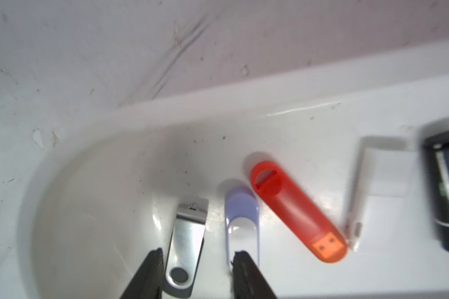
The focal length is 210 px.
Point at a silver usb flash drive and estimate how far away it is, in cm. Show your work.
Location: (186, 244)
Edges: (176, 297), (194, 202)
Size in pixels = sqrt((194 - 176)^2 + (297 - 202)^2) = 97 px
Real size ≈ 5.6 cm
Depth = focal length * real size / size in pixels = 210 * 5.6 / 97 = 12.1 cm
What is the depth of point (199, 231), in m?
0.122
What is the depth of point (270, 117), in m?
0.106
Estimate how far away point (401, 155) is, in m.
0.099
